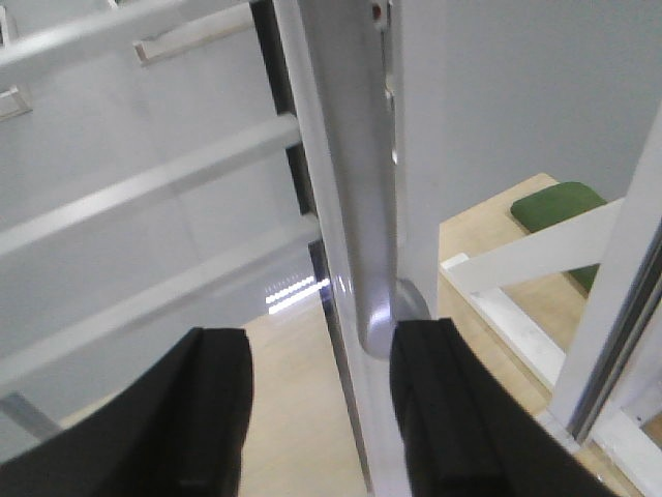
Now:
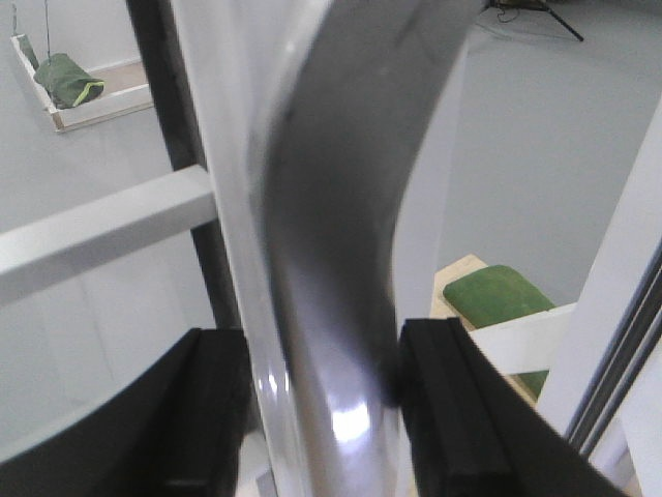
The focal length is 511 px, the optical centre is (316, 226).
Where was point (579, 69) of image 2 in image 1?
out of view
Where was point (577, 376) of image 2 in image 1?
[629, 257]
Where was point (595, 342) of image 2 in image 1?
[647, 219]
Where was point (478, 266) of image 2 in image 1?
[548, 183]
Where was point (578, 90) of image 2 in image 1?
out of view
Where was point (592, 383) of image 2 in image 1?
[643, 263]
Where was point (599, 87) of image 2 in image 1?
out of view
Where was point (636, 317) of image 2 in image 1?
out of view
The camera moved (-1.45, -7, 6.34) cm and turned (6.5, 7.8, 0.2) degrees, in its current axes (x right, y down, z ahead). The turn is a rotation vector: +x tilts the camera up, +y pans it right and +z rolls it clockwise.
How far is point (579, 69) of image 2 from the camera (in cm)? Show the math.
Same point in image 1: out of view, so can't triangulate
Estimated depth ≈ 227.8 cm
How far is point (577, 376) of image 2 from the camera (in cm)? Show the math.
Same point in image 1: (629, 257)
Lens distortion: small
With the camera's turn undone = (629, 257) rotated by (-6.5, -7.8, -0.2) degrees = (544, 311)
Parallax in y = 311 − 376 = -65 px
Pixels from centre = 311 − 226 = 85 px
Depth = (focal length × move down − pixels from centre × move ahead) / parallax = (511 × (-7) − 85 × 6.34) / (-65) = (-3577 − 538.9) / (-65) = -4115.9 / (-65) = 63.3 cm
